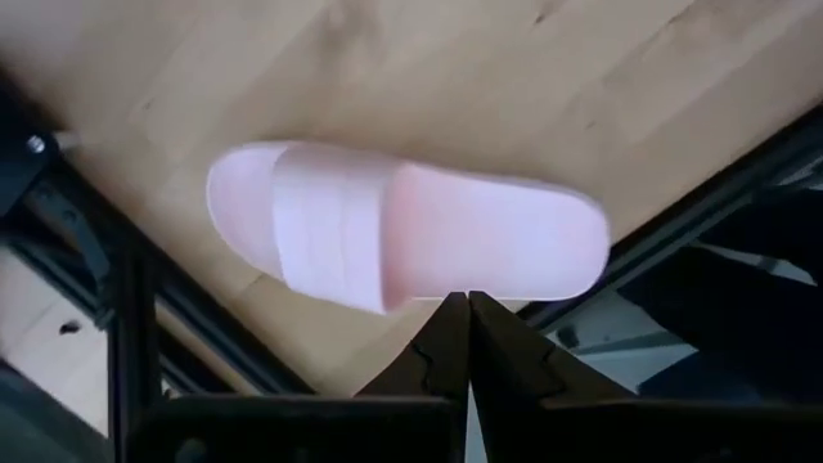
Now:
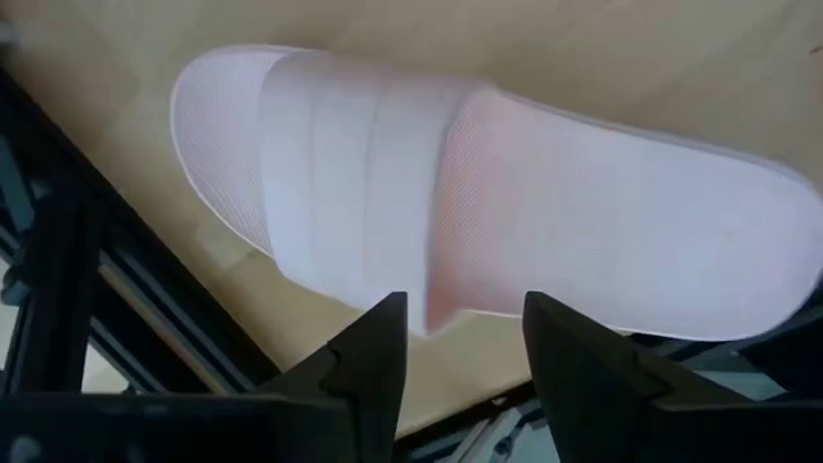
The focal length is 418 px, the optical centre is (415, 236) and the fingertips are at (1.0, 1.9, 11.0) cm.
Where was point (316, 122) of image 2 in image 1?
[307, 195]
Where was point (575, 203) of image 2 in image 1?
[466, 221]
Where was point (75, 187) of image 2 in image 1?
[130, 244]
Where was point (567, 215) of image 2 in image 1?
[463, 229]
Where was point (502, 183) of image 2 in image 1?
[420, 214]
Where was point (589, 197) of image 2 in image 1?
[474, 217]
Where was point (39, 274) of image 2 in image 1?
[120, 306]
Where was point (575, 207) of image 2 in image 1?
[466, 224]
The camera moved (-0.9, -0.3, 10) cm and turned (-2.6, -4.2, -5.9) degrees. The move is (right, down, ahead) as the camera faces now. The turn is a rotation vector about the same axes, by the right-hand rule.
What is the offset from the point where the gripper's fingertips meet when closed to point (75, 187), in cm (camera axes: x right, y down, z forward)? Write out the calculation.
Same point in image 1: (130, 244)
Lens distortion: small
With the camera's turn undone = (130, 244) rotated by (2.6, 4.2, 5.9) degrees = (174, 199)
Shift in x = 174 - 75 = 99 px
Pixels from centre = 174 - 415 = -241 px
Depth = (focal length · move right - pixels from centre · move ahead) / shift = (418 · (-0.9) - (-241) · 10) / 99 = (-376.2 - (-2410)) / 99 = 2033.8 / 99 = 20.5 cm
Right of the camera ≈ -16.9 cm
Down from the camera ≈ -2.4 cm
Offset = (right, down, depth) - fingertips = (-16.9, -2.4, 20.5) - (1.0, 1.9, 11.0) = (-17.9, -4.3, 9.5) cm
Between the fingers? no
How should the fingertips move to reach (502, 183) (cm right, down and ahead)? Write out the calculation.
Same point in image 1: (420, 214)
Lens distortion: small
With the camera's turn undone = (420, 214) rotated by (2.6, 4.2, 5.9) degrees = (454, 197)
Shift in x = 454 - 502 = -48 px
Pixels from centre = 454 - 415 = 39 px
Depth = (focal length · move right - pixels from centre · move ahead) / shift = (418 · (-0.9) - 39 · 10) / (-48) = (-376.2 - 390) / (-48) = -766.2 / (-48) = 16.0 cm
Right of the camera = (x - centre x) · depth / focal length = (502 - 415) · 16.0 / 418 = 3.3 cm
Down from the camera = (y - centre y) · depth / focal length = (183 - 236) · 16.0 / 418 = -2.0 cm
Offset = (right, down, depth) - fingertips = (3.3, -2.0, 16.0) - (1.0, 1.9, 11.0) = (2.3, -3.9, 5.0) cm
Between the fingers? no
